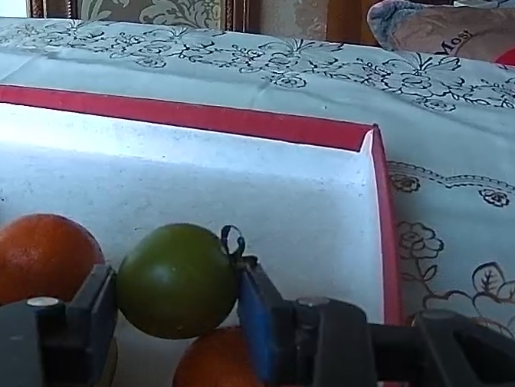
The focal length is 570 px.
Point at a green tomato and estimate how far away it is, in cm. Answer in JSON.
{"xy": [177, 282], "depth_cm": 13.2}
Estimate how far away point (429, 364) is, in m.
0.074
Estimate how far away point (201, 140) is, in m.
0.306
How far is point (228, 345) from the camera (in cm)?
14.2
